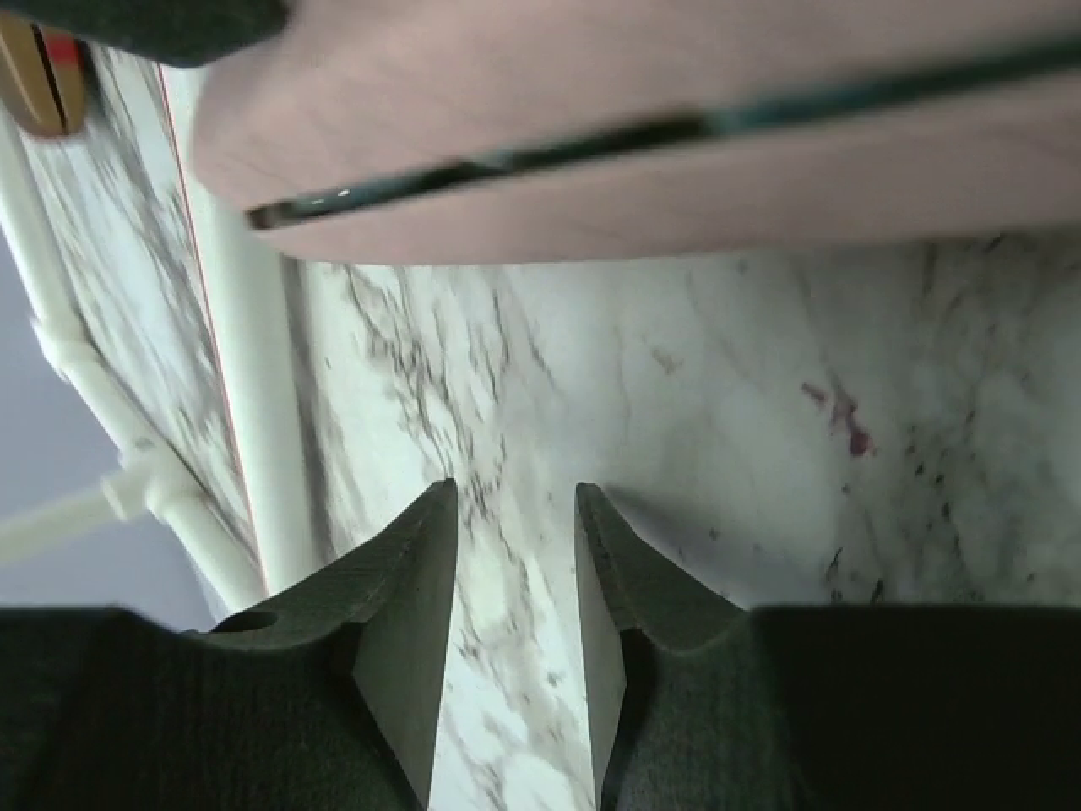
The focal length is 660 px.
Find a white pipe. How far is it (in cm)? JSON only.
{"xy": [242, 269], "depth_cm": 20.1}
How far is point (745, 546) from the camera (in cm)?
12.9
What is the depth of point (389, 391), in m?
0.208
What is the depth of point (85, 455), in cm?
58.6
